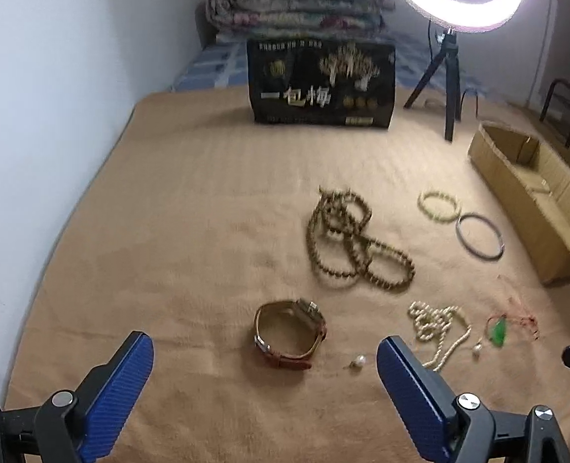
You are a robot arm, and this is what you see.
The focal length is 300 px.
Q: What distance is the point at (x=177, y=377) from the camera at? Report lengths in m. Number only.
A: 0.216
Q: Looking at this photo, what's the depth of the brown-strap watch near (x=290, y=334)? Report lengths in m. Number only.
A: 0.245
Q: Can you see whether the black printed box near (x=322, y=83) or the tan blanket near (x=187, y=249) is farther from the camera?
A: black printed box
Q: Which one is deeper in the image, the point at (x=305, y=434) or the point at (x=103, y=245)?
A: point at (x=103, y=245)
Q: How far into the scene is the point at (x=451, y=281), counting from the camera? Report lengths in m. Number only.
A: 0.274
